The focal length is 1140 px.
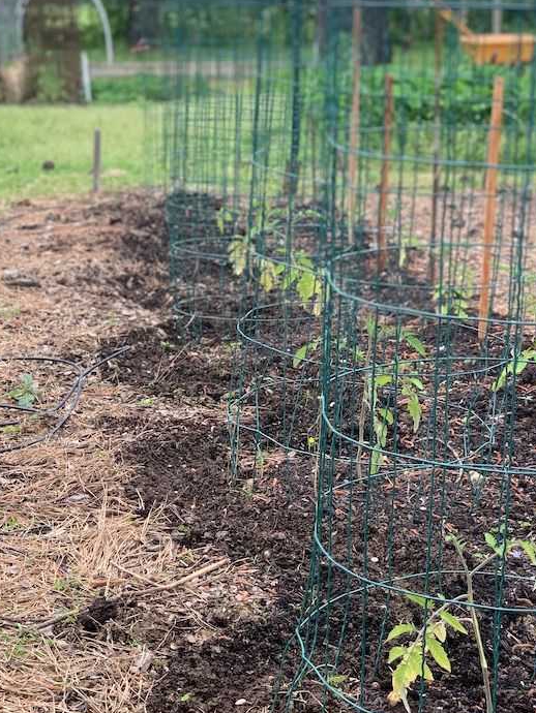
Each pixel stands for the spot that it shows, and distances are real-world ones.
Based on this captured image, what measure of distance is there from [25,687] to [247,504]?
1.19 m

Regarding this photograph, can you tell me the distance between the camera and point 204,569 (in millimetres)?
3509

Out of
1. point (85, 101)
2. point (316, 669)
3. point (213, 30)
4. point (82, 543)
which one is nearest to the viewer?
point (316, 669)

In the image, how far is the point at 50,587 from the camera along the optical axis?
3439 millimetres

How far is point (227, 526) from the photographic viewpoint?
12.5 feet

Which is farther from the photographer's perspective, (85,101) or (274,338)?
(85,101)

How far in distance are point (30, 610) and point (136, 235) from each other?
482cm

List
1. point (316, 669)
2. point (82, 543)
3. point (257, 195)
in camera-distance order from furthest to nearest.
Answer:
point (257, 195), point (82, 543), point (316, 669)

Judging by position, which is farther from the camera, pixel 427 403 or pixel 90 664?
pixel 427 403

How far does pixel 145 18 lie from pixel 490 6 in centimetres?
2059

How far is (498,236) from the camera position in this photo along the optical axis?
6767mm

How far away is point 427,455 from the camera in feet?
12.8

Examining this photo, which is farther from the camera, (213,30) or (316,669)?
(213,30)

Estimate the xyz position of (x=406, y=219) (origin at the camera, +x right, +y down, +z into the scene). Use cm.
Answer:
(105, -104, 879)

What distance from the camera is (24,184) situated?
10176 mm

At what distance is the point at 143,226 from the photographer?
822 cm

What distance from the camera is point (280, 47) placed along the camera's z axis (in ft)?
29.0

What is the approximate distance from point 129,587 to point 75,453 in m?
1.06

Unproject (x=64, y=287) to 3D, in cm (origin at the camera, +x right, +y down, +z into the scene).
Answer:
(-118, -40, 668)

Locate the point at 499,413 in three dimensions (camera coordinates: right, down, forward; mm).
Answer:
(908, 225, 4470)

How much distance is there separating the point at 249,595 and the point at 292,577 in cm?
16

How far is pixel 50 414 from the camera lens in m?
4.78

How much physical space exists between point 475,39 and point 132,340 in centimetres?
323
